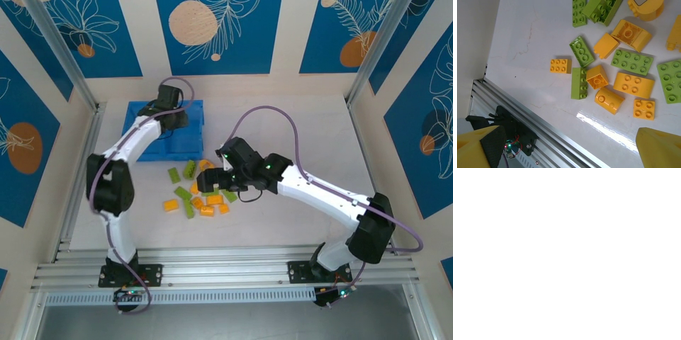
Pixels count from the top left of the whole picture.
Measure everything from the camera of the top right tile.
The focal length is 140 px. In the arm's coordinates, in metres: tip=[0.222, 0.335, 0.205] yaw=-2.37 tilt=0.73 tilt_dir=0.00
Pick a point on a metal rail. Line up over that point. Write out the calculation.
Metal rail: pixel (545, 130)
Going straight down, the gripper lands at: (623, 104)
Gap right in the image ~ -0.202 m
Gap up in the image ~ -0.086 m
Image right, in the arm's axes = (cos(yaw), sin(yaw)) = (cos(-2.37), sin(-2.37)) = (-0.717, -0.697)
Image up, in the arm's axes = (-sin(yaw), cos(yaw)) = (0.697, -0.717)
Move = gap right * image right + gap up * image up = -0.202 * (-0.717, -0.697) + (-0.086) * (0.697, -0.717) = (0.085, 0.202) m
New position = tip + move = (0.222, 0.335) + (0.085, 0.202) = (0.307, 0.537) m
Distance to move = sqrt(0.085**2 + 0.202**2) = 0.219 m
Lined up already (within 0.02 m)? 0.219 >= 0.02, so no
